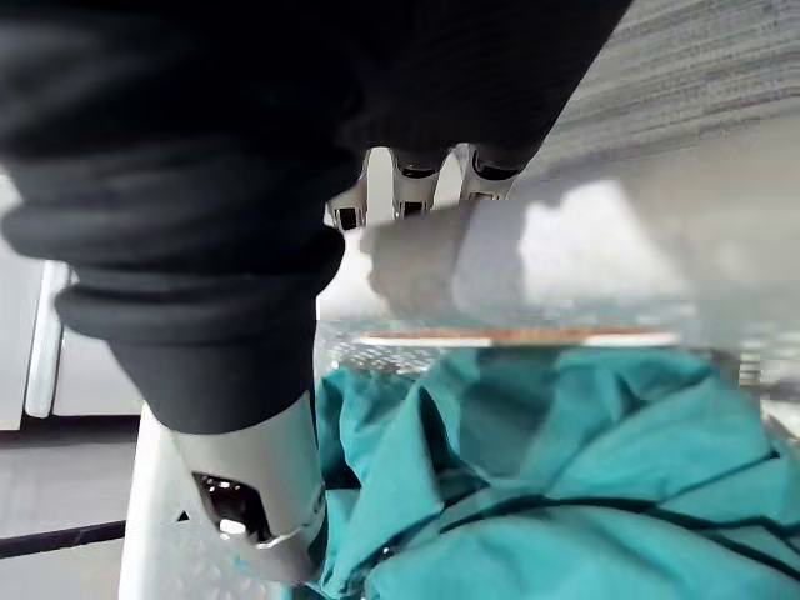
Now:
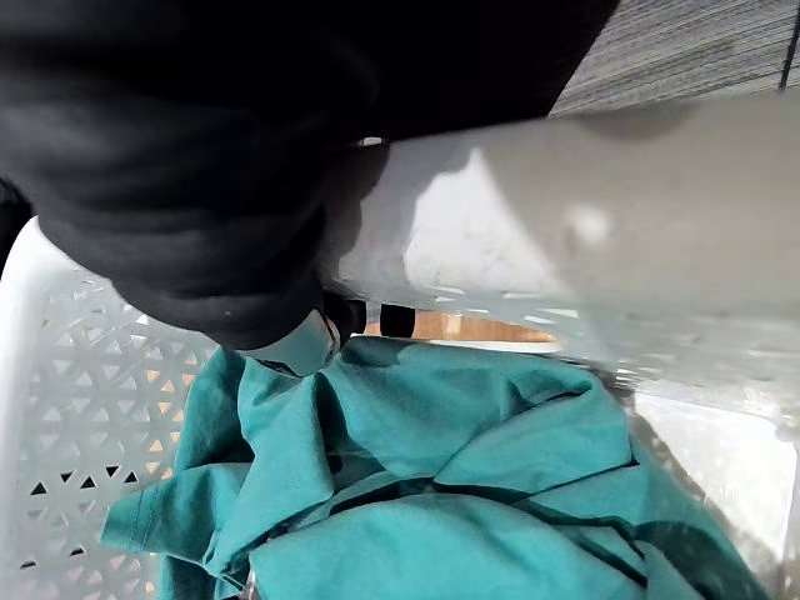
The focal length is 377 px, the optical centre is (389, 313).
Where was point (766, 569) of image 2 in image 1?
out of view
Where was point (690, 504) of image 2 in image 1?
out of view
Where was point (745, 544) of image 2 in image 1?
out of view
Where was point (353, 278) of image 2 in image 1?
moved
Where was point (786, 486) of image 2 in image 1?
out of view
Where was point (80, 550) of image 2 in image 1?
out of view
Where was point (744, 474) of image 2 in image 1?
out of view
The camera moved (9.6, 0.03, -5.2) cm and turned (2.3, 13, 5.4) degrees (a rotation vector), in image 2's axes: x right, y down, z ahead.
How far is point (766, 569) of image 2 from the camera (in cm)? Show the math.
Match in image 1: out of view, so can't triangulate
Depth ~ 11.2 cm
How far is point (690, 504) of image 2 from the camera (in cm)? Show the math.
Match in image 1: out of view, so can't triangulate
Depth ~ 10.7 cm
